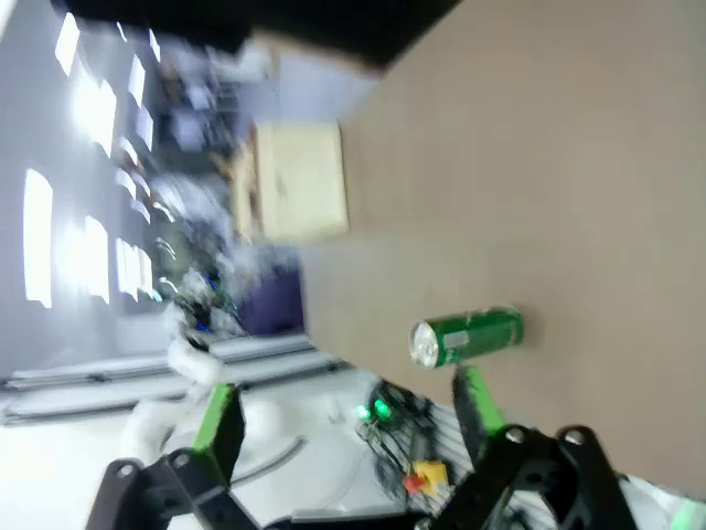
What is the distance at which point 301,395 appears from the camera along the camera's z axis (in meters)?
1.717

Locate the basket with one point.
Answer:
[298,183]

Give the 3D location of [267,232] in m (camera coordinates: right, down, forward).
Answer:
(-0.176, -0.085, 0.819)

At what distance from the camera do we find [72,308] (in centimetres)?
332.4

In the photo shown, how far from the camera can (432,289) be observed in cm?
61.6

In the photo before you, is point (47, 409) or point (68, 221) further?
point (68, 221)

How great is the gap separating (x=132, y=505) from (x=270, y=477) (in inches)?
69.37

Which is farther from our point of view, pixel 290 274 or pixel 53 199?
pixel 53 199

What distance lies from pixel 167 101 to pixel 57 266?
7.658 feet

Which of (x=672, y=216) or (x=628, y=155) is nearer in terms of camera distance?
(x=672, y=216)

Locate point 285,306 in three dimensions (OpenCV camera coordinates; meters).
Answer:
(-0.382, 0.192, 2.260)

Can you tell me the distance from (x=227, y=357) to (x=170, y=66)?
3911mm

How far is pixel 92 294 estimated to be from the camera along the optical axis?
149.32 inches

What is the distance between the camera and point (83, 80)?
123.37 inches

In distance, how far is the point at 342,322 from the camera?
0.968m

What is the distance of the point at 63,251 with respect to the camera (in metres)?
3.166

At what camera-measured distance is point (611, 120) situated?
1.004ft

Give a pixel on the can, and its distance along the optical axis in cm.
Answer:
[464,338], 39.7 cm

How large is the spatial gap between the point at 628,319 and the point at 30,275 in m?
3.672
